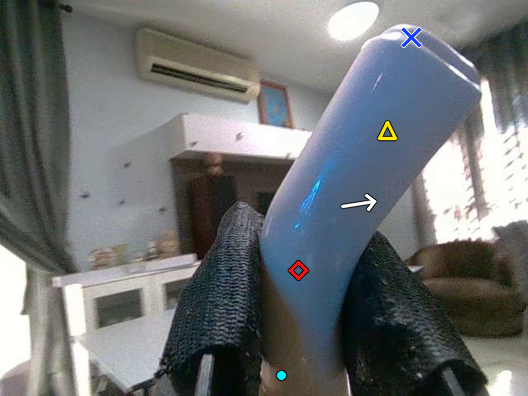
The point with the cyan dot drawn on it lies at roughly 7.5 cm from the camera.
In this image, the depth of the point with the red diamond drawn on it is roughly 6.8 cm.
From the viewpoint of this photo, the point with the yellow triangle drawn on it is 6.6 cm away.
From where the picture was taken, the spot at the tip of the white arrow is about 6.8 cm away.
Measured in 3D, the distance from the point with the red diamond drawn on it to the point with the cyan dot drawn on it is 2.7 cm.
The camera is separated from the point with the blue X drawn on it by 6.5 cm.
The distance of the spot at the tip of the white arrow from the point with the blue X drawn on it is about 3.3 cm.
